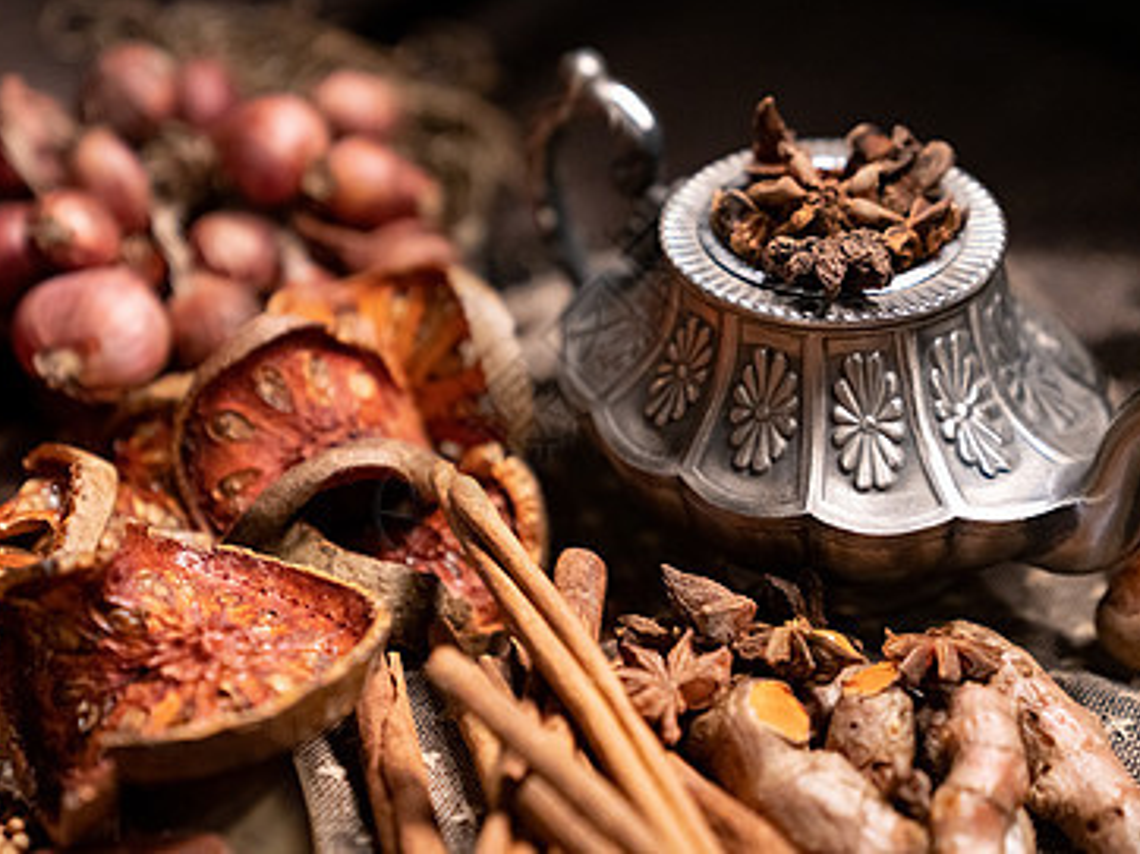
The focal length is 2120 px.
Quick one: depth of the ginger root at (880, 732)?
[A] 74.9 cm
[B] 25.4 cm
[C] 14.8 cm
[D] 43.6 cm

[D] 43.6 cm

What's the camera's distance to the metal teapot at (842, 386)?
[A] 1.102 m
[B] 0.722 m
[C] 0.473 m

[C] 0.473 m

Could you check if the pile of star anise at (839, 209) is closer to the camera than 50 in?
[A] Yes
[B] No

[A] Yes

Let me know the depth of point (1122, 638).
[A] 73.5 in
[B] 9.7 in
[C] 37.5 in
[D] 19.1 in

[D] 19.1 in

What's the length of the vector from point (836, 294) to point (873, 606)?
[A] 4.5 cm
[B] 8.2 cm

[B] 8.2 cm

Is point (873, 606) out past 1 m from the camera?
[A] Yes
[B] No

[B] No

